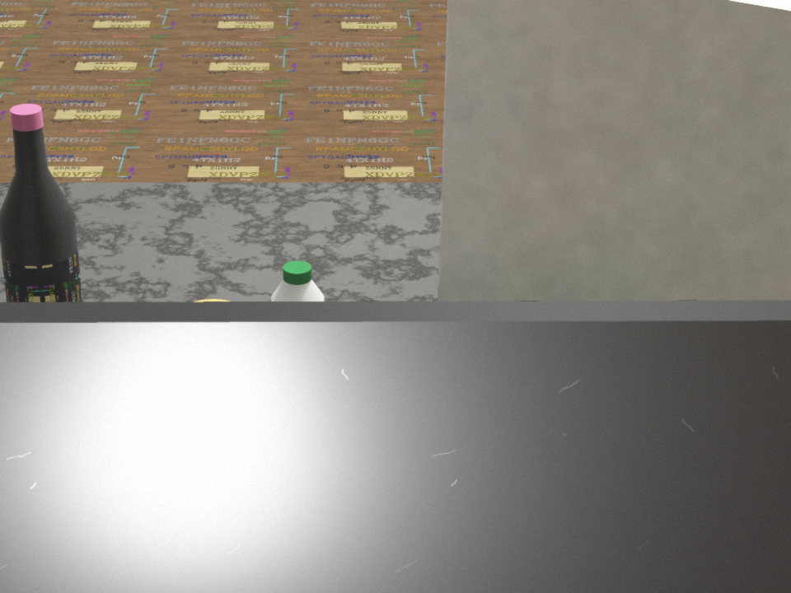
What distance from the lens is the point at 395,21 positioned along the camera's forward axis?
5.070 meters

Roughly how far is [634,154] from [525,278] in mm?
187

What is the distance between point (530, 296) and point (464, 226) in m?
0.097

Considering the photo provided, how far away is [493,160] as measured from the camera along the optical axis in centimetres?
154.0

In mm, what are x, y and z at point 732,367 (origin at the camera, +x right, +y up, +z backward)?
(158, -33, -738)

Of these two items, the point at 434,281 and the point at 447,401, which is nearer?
the point at 447,401

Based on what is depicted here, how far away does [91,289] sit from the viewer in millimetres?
1845

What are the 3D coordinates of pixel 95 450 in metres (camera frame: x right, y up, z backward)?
(-0.142, -0.073, -0.747)

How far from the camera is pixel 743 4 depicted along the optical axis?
1.350 m

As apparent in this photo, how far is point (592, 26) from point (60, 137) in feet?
9.637

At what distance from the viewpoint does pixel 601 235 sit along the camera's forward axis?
4.963 ft

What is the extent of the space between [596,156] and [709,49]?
15.7cm

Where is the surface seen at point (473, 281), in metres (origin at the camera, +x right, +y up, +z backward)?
(0.079, 0.016, -1.611)

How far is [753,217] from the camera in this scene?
1.426 m

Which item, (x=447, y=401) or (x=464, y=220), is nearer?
(x=447, y=401)

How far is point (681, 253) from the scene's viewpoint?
4.848ft

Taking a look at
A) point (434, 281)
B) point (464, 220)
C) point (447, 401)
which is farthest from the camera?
point (434, 281)

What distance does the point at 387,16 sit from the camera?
5.114 meters

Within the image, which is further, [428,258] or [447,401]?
[428,258]

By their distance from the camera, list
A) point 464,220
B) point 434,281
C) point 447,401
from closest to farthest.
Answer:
point 447,401 < point 464,220 < point 434,281

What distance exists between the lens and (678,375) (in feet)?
2.424

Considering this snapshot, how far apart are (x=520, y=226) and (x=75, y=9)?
151.80 inches

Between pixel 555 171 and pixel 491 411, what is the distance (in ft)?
2.600
